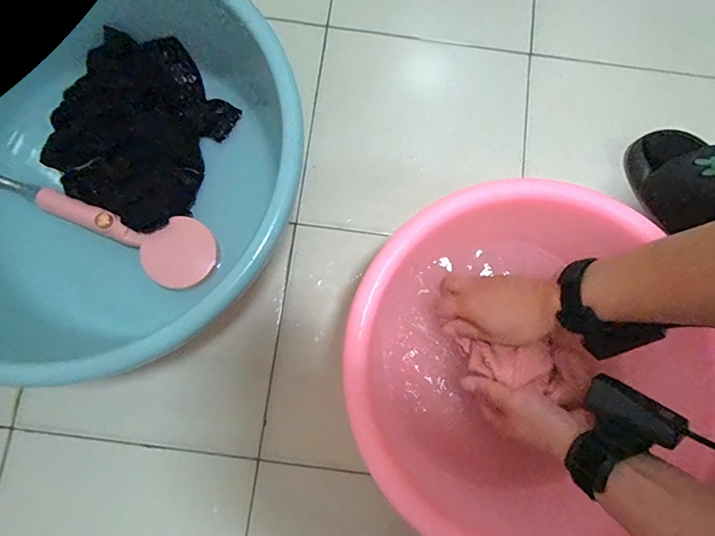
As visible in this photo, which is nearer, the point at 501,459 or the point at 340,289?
the point at 501,459

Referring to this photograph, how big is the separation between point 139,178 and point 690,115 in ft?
2.462

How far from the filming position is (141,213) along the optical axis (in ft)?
1.798

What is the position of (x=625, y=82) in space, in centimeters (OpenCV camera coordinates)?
(38.3, -26.5, 64.0)

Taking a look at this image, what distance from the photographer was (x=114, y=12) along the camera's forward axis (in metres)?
0.532

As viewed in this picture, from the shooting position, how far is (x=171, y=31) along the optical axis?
1.785 feet

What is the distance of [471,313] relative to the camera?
482 mm

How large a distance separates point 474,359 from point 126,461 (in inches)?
18.74

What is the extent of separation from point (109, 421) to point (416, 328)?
37.6 centimetres

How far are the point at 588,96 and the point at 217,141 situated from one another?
20.45 inches

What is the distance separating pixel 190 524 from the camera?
590 mm

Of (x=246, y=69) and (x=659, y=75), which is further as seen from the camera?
(x=659, y=75)

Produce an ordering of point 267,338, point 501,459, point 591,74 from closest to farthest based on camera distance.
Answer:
point 501,459
point 267,338
point 591,74

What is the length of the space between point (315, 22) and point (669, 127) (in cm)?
51.7

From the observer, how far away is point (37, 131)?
0.564m

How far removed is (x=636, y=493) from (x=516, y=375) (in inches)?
5.70

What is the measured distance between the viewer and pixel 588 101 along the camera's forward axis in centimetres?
63.2

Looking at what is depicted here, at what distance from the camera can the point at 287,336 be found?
573mm

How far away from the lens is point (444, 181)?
608 millimetres

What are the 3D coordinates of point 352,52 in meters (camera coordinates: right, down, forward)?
(-0.008, -0.300, 0.623)

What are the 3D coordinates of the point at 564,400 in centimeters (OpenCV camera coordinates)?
(19.9, 12.7, 43.1)

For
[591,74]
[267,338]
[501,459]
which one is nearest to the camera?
[501,459]

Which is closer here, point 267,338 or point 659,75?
point 267,338
